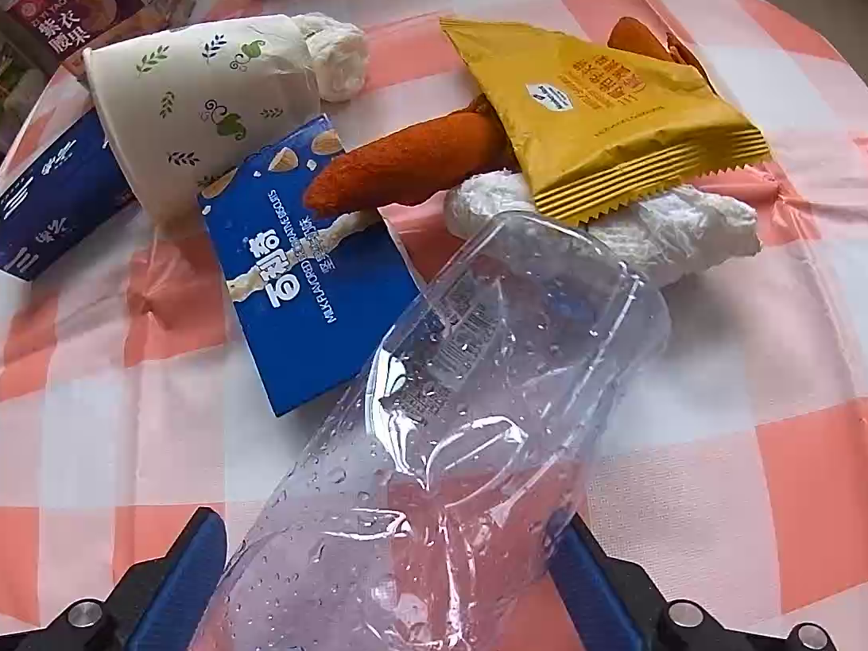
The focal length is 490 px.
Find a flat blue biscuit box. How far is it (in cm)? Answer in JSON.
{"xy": [310, 277], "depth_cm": 14.0}
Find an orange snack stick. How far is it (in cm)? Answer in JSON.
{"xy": [413, 165], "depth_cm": 13.3}
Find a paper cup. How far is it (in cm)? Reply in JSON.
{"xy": [199, 110], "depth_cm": 14.0}
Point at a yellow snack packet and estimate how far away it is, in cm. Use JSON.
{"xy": [604, 118], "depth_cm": 12.3}
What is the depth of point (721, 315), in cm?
12.3
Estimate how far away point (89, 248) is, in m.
0.214
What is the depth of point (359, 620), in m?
0.086
